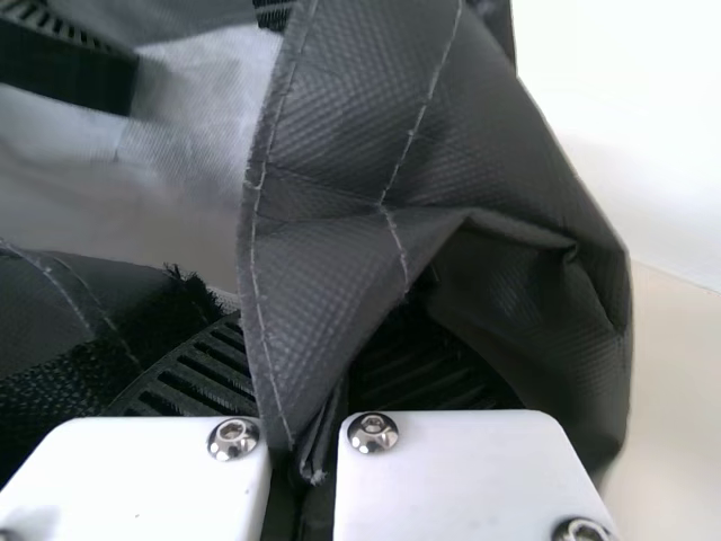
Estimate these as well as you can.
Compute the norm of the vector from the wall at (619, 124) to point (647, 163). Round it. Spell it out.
Four centimetres.
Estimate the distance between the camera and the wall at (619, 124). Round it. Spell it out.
Thirty-one centimetres.
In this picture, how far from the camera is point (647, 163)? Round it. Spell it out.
Thirty-one centimetres.
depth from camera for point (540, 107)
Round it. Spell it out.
Thirty-four centimetres.
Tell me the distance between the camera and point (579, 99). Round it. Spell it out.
Thirty-two centimetres.
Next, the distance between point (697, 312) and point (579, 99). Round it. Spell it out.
Nineteen centimetres.
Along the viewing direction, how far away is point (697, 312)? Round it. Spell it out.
Thirty-four centimetres.
